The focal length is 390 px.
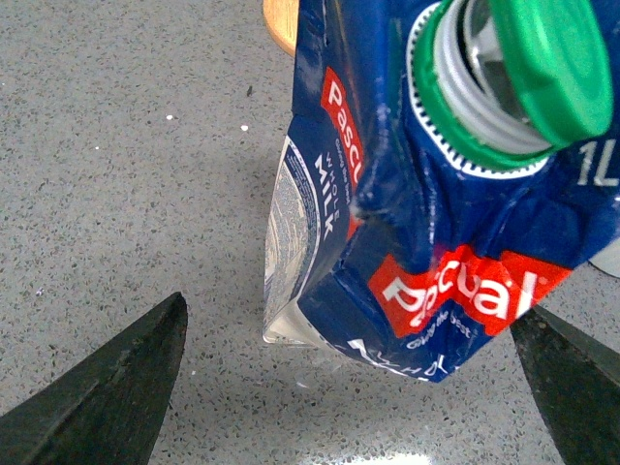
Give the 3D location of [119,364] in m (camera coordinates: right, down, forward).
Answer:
(-0.036, 0.024, 0.073)

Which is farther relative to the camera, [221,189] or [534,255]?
[221,189]

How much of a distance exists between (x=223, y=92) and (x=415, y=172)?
0.26 m

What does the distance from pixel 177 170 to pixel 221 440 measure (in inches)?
6.53

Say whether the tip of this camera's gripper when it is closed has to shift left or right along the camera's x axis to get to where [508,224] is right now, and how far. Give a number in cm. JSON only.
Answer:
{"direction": "right", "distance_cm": 2.8}

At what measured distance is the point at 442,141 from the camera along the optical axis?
6.2 cm

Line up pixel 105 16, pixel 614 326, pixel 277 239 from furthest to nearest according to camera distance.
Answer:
pixel 105 16
pixel 614 326
pixel 277 239

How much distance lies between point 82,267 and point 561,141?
0.24 meters

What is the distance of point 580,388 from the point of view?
7.7cm

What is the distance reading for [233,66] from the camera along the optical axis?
0.986ft

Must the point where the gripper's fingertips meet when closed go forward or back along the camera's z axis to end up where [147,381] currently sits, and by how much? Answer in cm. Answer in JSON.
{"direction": "back", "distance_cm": 2.0}

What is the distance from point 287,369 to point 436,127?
0.603ft

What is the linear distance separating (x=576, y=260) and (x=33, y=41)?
1.214 ft

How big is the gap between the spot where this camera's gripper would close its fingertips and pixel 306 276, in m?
0.03

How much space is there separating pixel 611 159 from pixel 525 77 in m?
0.03

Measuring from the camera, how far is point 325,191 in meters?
0.13

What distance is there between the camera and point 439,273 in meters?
0.08

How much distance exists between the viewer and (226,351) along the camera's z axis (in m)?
0.22

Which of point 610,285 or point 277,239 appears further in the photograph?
point 610,285

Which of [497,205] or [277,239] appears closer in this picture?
[497,205]

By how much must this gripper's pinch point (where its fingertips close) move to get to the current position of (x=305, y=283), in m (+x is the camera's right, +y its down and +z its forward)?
(-0.010, -0.008, 0.018)

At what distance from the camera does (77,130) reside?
0.26 m

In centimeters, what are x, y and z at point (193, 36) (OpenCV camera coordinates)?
(-9.3, -16.3, 30.9)

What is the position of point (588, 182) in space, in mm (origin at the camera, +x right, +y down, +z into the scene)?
(46, -9, 63)

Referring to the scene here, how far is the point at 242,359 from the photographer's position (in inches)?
8.48

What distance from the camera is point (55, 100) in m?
0.27

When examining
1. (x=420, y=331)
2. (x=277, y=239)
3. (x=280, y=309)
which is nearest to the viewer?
(x=420, y=331)
